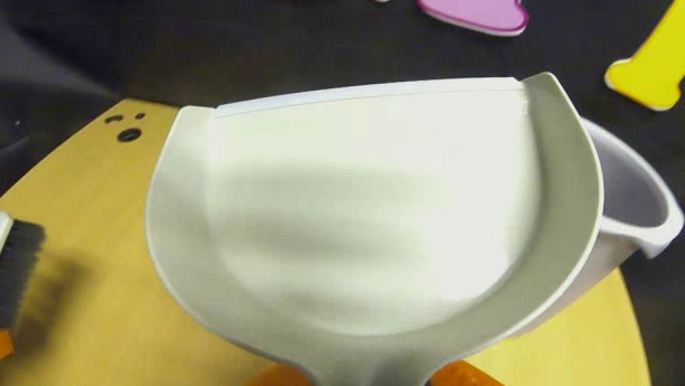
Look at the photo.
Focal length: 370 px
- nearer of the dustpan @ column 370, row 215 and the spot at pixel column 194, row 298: the spot at pixel column 194, row 298
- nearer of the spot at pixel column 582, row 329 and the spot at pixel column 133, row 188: the spot at pixel column 582, row 329
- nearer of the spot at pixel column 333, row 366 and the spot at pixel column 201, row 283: the spot at pixel column 333, row 366
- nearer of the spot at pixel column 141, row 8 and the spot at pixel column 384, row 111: the spot at pixel column 384, row 111
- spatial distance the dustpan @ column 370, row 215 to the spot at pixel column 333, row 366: 7.7 cm
